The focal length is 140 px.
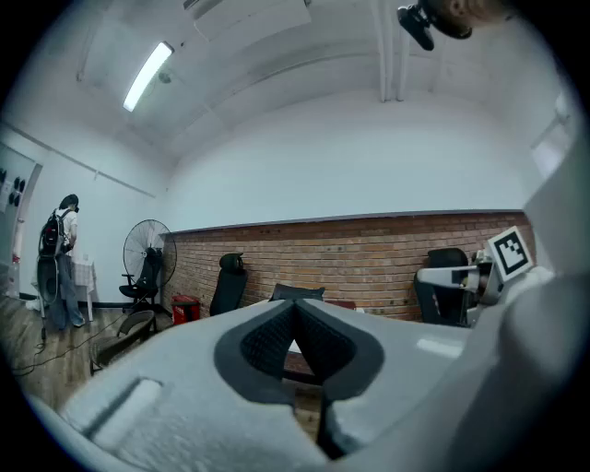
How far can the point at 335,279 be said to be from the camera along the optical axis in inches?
39.86

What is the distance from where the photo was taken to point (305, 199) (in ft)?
3.480

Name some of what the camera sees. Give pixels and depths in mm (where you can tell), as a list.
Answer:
- person (61, 259)
- bag (297, 292): 764 mm

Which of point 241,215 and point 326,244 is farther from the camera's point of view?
point 241,215

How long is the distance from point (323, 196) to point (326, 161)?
0.318 metres

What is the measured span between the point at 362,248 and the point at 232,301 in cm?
108.8

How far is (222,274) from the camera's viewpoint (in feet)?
4.134

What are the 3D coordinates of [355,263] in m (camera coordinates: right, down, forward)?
(0.453, 0.219, 0.989)

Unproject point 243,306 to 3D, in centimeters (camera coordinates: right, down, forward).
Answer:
(-50.0, 70.7, 122.2)

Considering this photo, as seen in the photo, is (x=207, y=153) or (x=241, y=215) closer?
(x=241, y=215)

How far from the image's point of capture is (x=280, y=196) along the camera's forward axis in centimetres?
114.4

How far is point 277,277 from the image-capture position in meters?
1.173

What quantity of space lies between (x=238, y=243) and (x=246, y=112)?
1.832 metres

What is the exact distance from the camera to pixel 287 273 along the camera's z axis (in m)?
1.152

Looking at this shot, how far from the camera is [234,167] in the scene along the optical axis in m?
1.445

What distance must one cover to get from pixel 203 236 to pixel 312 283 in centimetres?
151.3

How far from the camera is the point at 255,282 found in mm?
1233

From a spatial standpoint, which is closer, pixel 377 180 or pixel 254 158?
pixel 377 180
